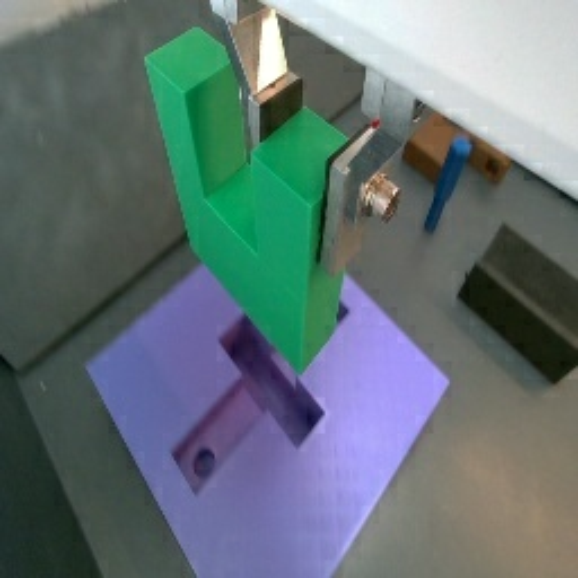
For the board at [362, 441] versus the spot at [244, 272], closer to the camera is the spot at [244, 272].
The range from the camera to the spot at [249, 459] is 28.0cm.
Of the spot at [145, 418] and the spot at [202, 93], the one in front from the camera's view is the spot at [202, 93].
